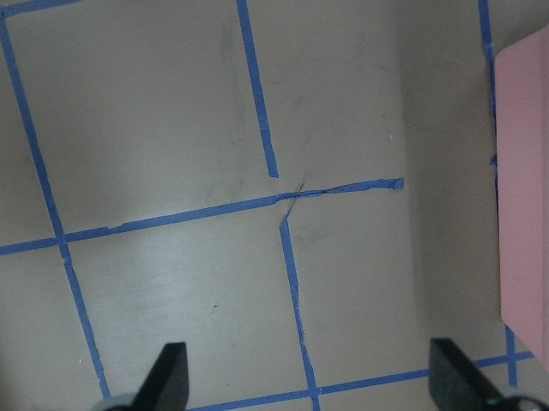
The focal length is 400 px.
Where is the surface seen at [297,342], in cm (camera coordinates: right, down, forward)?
(2.5, 15.7, 46.2)

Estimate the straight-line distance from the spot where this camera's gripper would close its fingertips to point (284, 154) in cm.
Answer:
28.4

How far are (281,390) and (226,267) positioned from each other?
0.546 feet

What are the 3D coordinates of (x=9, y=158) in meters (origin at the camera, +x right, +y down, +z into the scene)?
(-0.281, -0.051, 0.420)

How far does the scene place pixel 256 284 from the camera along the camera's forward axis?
1.471ft

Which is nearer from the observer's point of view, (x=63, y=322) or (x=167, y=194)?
(x=167, y=194)

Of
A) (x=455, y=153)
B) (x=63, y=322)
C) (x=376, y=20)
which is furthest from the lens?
(x=63, y=322)

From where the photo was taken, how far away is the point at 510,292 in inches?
16.76

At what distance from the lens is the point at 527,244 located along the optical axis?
380mm

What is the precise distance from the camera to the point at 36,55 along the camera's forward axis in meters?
0.40

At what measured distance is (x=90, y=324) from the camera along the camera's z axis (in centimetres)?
45.6

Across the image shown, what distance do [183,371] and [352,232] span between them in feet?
1.05

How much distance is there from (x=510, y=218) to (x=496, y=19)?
7.94 inches

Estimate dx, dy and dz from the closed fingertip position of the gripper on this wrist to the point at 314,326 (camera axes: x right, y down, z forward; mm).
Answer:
(32, 80, 298)

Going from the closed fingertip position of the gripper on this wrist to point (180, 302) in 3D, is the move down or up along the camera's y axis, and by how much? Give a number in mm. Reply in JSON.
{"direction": "down", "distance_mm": 51}

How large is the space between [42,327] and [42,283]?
54 mm

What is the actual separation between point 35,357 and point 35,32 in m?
0.36

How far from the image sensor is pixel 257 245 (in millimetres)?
439

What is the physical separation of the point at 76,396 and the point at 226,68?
16.51 inches

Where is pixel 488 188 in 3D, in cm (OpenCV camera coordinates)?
(23.0, -2.0, 42.9)

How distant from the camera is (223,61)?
1.320 feet

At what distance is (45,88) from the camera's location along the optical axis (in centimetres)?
40.6

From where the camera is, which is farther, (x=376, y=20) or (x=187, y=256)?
(x=187, y=256)

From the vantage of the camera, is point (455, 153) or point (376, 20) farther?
point (455, 153)

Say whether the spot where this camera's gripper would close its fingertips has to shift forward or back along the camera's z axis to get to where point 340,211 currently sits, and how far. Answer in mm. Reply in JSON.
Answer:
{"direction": "forward", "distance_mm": 273}

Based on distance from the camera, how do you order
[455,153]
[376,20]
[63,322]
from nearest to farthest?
[376,20] → [455,153] → [63,322]

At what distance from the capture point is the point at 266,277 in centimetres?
44.7
